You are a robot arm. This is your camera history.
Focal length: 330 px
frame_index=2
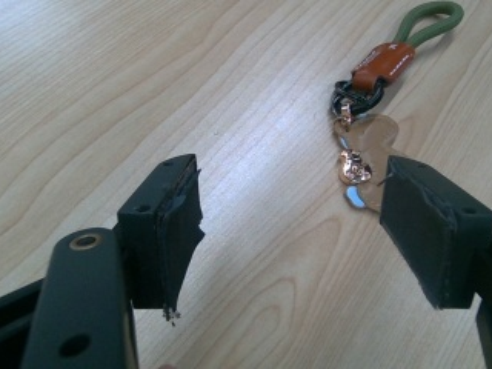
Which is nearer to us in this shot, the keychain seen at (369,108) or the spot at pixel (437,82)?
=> the keychain seen at (369,108)
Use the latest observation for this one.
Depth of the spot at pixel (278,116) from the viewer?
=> about 18.3 centimetres
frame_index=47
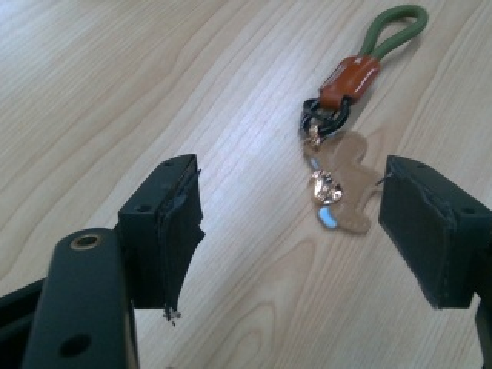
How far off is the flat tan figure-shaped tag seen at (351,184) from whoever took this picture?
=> about 17.6 centimetres
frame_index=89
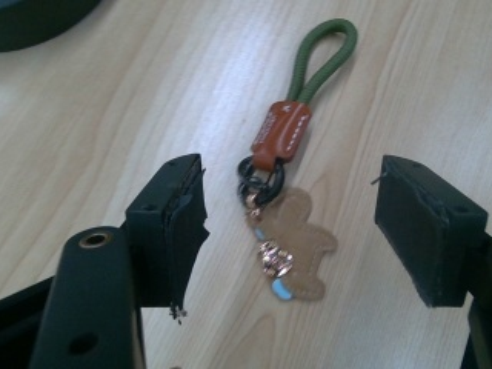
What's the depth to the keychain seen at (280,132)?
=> about 17.3 centimetres
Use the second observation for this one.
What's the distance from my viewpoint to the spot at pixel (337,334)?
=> about 15.4 centimetres
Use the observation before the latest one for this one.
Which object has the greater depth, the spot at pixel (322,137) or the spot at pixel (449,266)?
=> the spot at pixel (322,137)
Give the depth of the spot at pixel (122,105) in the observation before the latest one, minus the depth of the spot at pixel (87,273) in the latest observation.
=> 13.0 centimetres
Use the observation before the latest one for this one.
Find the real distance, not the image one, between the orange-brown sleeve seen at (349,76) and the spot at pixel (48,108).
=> about 17.1 centimetres
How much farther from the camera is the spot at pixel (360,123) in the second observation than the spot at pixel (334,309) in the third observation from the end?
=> 4.8 centimetres
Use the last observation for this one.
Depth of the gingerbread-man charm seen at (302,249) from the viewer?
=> about 17.3 centimetres
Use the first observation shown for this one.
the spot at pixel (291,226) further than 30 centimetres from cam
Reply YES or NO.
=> NO
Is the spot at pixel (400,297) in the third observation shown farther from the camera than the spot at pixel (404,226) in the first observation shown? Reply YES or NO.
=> YES
